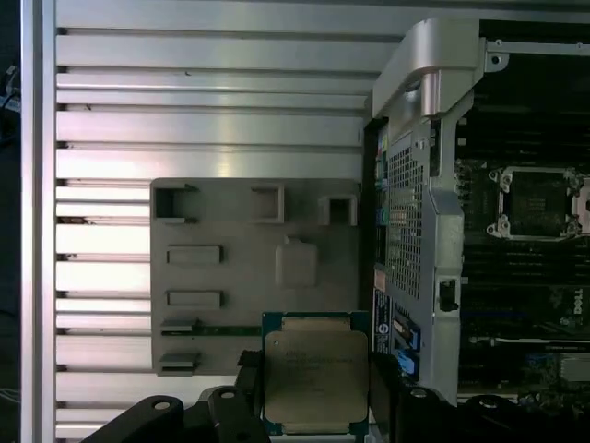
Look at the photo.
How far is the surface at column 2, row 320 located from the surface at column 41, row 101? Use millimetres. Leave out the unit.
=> 1156
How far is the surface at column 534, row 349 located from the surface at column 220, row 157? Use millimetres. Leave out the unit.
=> 342
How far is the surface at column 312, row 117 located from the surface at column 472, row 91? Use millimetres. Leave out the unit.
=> 181
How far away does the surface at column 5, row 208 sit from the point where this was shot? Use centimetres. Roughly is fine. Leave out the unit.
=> 116
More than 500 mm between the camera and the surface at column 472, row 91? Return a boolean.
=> False
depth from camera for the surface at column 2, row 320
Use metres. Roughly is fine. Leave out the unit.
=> 1.19
